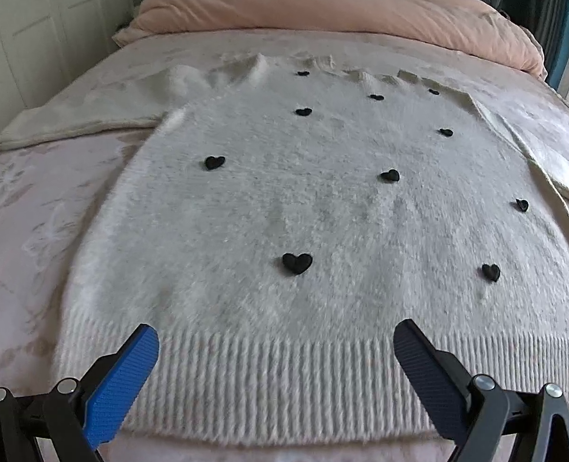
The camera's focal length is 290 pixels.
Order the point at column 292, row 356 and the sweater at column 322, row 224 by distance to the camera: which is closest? the point at column 292, row 356
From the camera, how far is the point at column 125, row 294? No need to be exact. approximately 16 cm
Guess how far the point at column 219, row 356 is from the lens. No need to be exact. approximately 14 cm
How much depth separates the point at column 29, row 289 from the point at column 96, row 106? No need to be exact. approximately 20 cm
